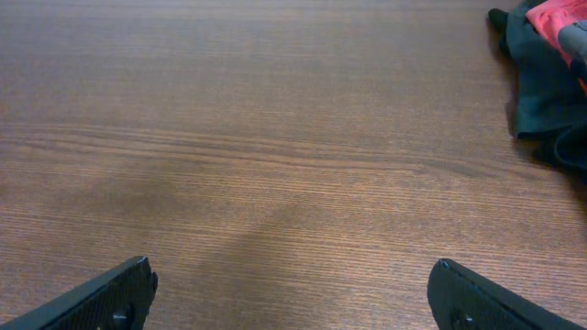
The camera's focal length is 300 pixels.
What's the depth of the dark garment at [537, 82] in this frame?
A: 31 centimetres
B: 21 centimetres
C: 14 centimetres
A
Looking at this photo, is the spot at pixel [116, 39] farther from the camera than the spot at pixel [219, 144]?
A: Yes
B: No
A
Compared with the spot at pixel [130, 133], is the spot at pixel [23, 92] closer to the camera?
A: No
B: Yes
A
